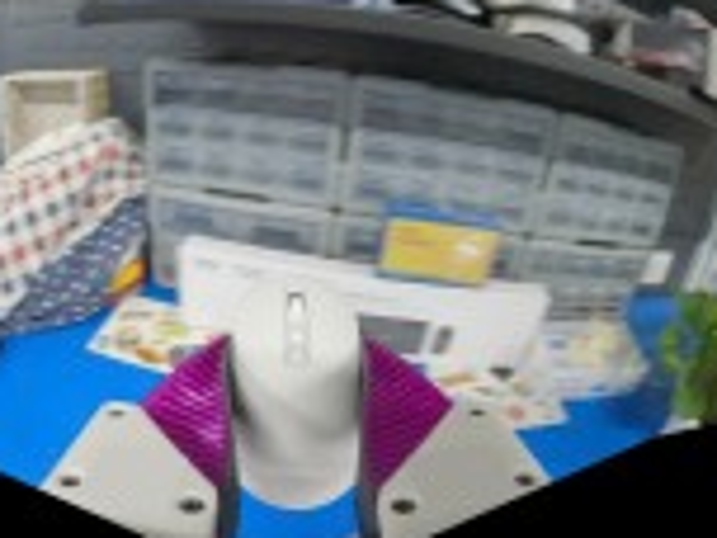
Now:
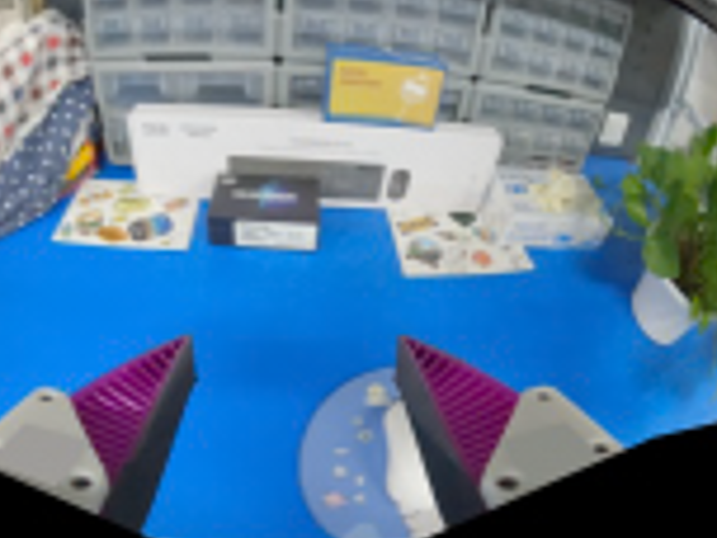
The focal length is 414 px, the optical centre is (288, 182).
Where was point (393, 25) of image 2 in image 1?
[453, 183]
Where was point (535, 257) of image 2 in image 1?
[569, 408]
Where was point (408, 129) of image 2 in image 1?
[456, 288]
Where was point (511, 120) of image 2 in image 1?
[559, 275]
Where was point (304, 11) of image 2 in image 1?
[366, 165]
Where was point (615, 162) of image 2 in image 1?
[655, 301]
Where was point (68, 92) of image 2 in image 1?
[122, 209]
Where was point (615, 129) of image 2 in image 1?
[658, 268]
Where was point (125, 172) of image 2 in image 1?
[169, 295]
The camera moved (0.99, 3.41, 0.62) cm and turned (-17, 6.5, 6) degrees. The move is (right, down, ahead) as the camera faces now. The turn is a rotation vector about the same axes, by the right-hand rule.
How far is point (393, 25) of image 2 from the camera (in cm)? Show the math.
Same point in image 1: (453, 183)
Lens distortion: too large to triangulate
Depth by eye ≈ 51.4 cm
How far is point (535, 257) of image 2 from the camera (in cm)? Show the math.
Same point in image 1: (569, 408)
Lens distortion: too large to triangulate
Depth by eye ≈ 53.5 cm
